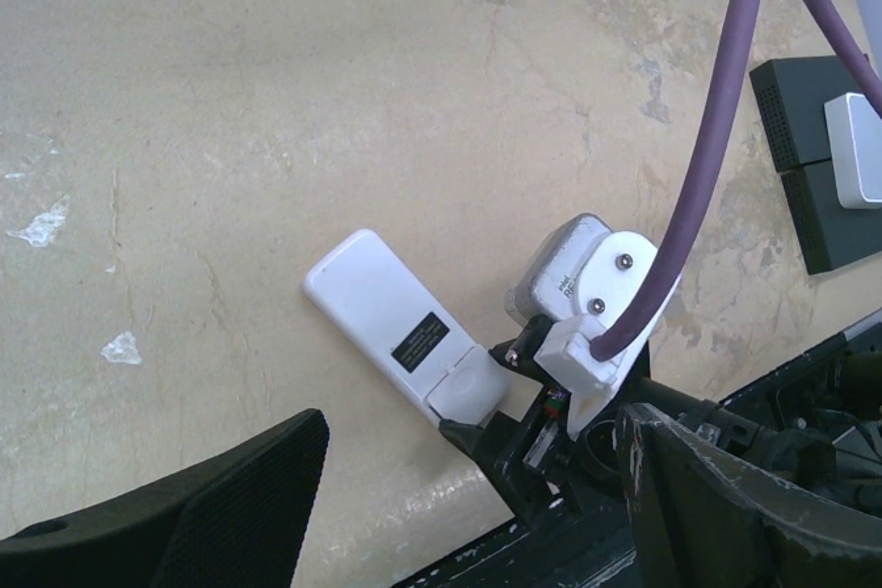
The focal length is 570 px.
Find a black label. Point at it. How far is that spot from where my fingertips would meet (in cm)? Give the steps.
Where the fingertips would meet: pixel (478, 413), depth ~ 14.8 cm
Black label: pixel (428, 334), depth ~ 34.2 cm
Forward = object depth - fingertip depth = 34.2 - 14.8 = 19.4 cm
Right of the fingertips ~ -4.1 cm
Down from the fingertips ~ -1.6 cm
Straight-line distance = sqrt(forward**2 + right**2 + down**2) = sqrt(19.4**2 + (-4.1)**2 + (-1.6)**2) = 19.9 cm
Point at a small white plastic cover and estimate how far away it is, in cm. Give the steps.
Location: (861, 138)
Edges: (854, 93), (873, 207)
Span in the image = sqrt((873 - 854)**2 + (207 - 93)**2) = 116 px
Real span ~ 10.8 cm
Depth = focal length * real span / span in the image = 570 * 10.8 / 116 = 53.1 cm
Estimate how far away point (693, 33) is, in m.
0.502
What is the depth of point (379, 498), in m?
0.337
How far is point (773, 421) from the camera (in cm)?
49.2
